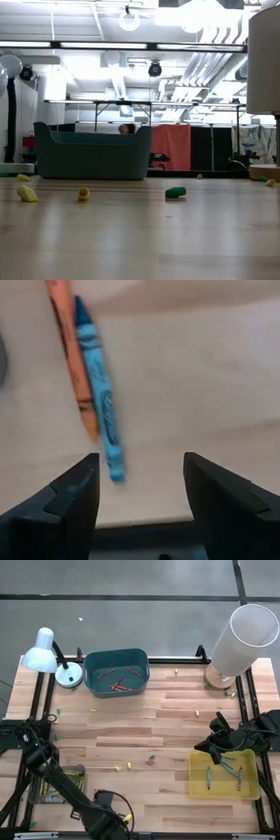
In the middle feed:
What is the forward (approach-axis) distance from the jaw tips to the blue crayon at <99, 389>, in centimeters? 2.9
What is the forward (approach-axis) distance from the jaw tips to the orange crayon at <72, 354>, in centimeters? 3.2
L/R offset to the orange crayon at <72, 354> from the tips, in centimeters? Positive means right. -3.5
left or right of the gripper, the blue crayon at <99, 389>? left
